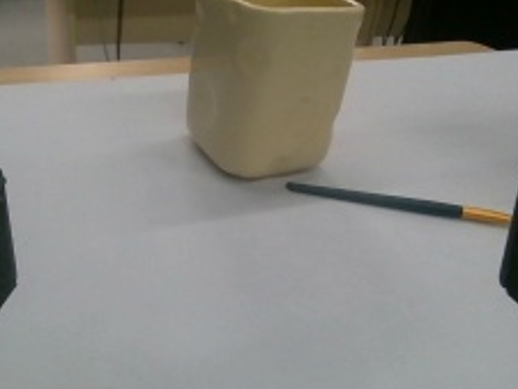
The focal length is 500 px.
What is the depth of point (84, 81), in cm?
45.2
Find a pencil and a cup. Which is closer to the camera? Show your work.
Pencil: pixel (406, 203), depth: about 31.6 cm
Cup: pixel (277, 26), depth: about 26.9 cm
Depths: 26.9 < 31.6
Closer to the camera: cup
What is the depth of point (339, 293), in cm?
24.9
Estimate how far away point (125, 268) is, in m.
0.250
